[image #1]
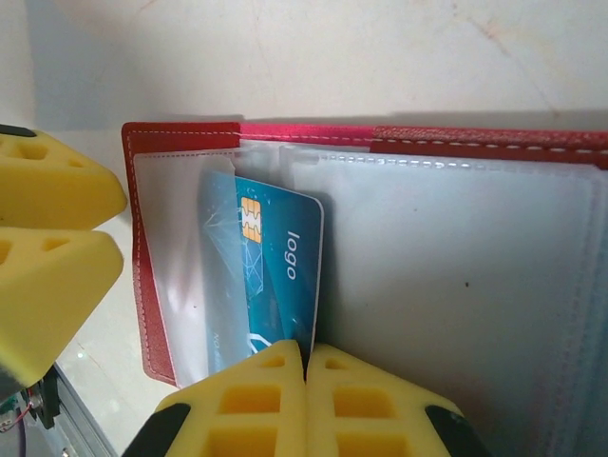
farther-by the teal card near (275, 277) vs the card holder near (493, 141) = 3.1 cm
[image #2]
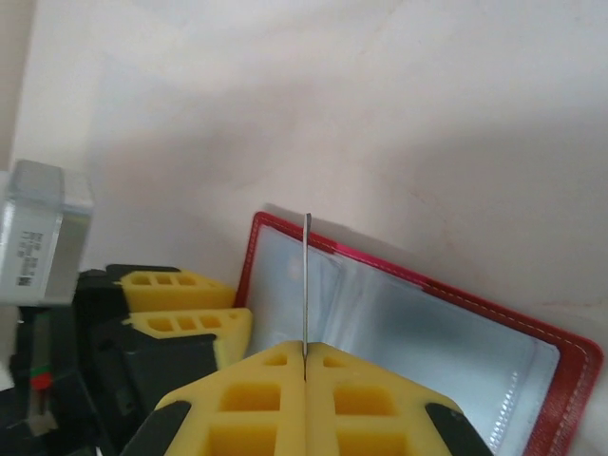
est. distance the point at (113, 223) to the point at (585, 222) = 31.9 cm
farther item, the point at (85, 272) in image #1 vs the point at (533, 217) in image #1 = The point at (85, 272) in image #1
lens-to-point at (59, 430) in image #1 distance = 32.4 cm
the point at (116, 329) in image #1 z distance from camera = 19.5 cm
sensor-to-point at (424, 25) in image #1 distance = 6.8 cm
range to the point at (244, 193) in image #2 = 22.4 cm
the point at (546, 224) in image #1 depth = 6.2 cm
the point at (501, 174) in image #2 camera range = 14.2 cm
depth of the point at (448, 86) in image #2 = 15.8 cm
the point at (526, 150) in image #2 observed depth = 13.8 cm
